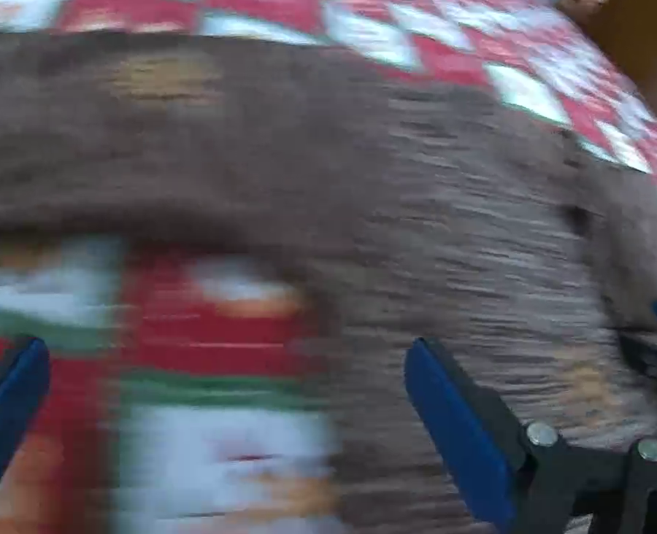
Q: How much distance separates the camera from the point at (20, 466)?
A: 0.092 metres
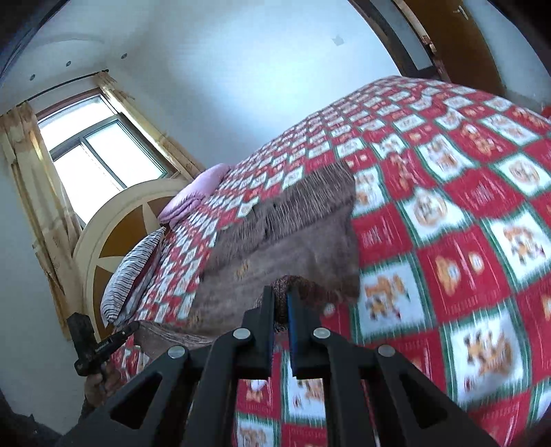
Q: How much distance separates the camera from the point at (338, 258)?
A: 0.275 metres
